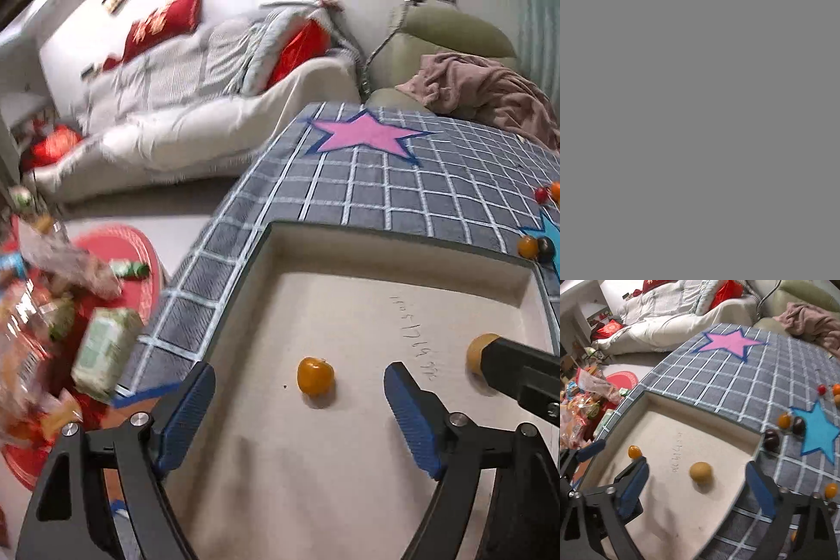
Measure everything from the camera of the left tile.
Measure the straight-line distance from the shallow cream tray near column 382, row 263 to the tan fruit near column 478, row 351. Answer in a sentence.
The 3D distance between the shallow cream tray near column 382, row 263 and the tan fruit near column 478, row 351 comes to 9.1 cm.
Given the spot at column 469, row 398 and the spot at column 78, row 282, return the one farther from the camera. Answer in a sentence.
In this photo, of the spot at column 469, row 398 and the spot at column 78, row 282, the more distant one is the spot at column 78, row 282.
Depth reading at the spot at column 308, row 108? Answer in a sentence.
The camera is separated from the spot at column 308, row 108 by 44.9 cm.
